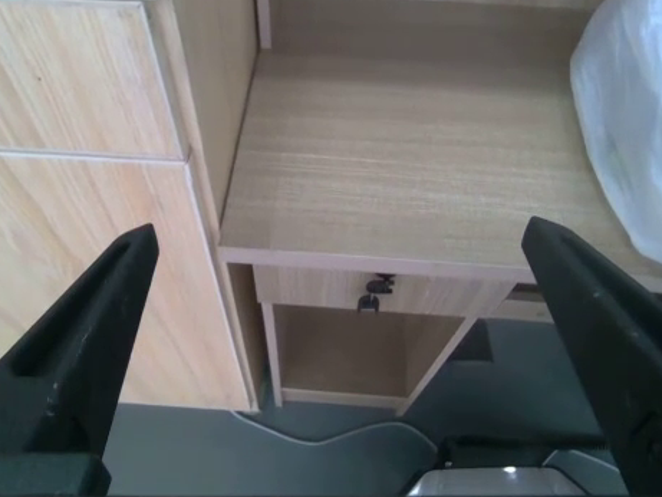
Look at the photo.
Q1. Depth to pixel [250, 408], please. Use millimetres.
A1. Looks like 911 mm.

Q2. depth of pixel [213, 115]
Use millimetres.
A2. 392 mm or so.

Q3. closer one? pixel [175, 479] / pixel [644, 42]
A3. Pixel [644, 42].

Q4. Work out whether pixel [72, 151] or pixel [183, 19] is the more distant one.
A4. I think pixel [72, 151].

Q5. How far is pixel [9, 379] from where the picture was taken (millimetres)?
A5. About 73 mm from the camera.

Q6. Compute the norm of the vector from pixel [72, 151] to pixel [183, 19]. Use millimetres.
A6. I'd say 132 mm.

